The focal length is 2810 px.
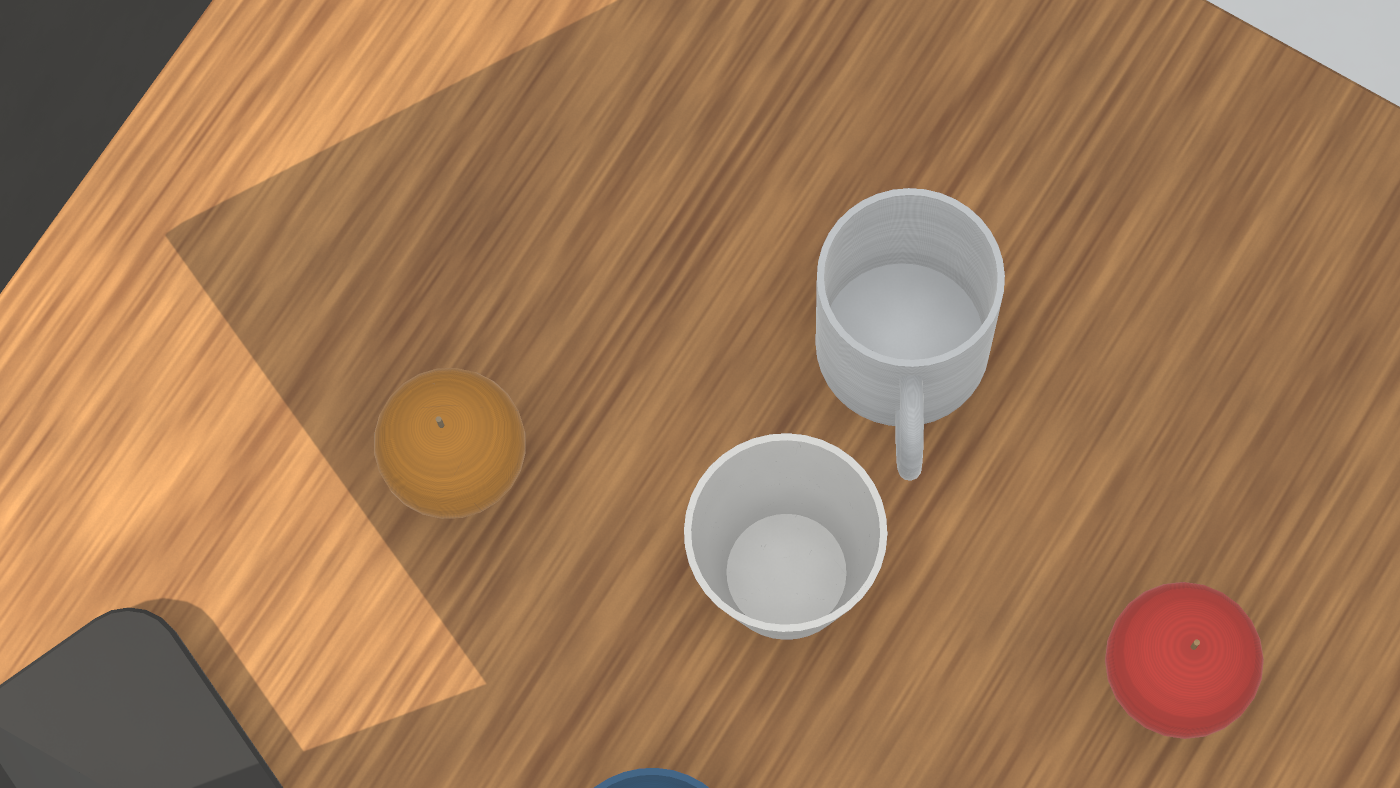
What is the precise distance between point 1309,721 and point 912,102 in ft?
1.099

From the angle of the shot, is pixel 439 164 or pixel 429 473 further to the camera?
pixel 439 164

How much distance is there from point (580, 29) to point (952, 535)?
0.977 ft

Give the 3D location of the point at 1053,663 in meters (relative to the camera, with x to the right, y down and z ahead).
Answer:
(0.155, 0.118, 1.236)

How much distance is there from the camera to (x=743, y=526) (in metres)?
1.248

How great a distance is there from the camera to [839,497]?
1211mm

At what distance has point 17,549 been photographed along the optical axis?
1.266 meters

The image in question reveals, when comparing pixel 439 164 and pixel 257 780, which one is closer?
pixel 257 780

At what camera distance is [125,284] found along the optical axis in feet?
4.258

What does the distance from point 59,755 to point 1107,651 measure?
45.7 centimetres

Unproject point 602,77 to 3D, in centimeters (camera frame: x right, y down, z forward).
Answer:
(-4.6, -14.8, 131.7)

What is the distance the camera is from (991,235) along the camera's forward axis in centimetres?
118.8

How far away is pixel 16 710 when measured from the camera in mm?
1236

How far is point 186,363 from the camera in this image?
1.287 meters

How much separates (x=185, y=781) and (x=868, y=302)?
371mm

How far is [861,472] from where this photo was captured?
1.175m
